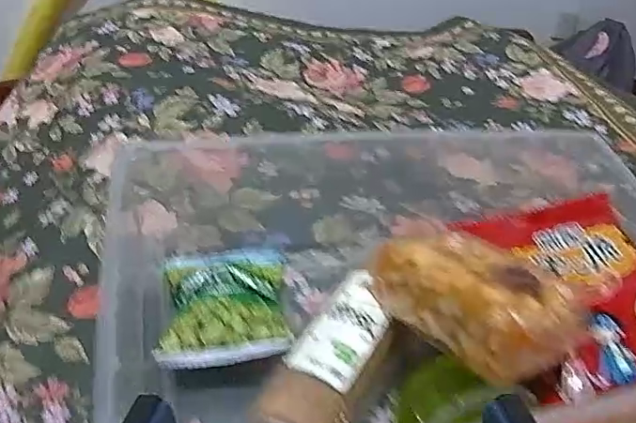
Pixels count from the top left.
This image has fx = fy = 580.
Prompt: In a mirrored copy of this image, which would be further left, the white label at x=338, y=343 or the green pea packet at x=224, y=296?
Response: the white label

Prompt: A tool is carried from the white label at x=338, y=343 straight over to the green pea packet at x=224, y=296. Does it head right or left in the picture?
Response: left

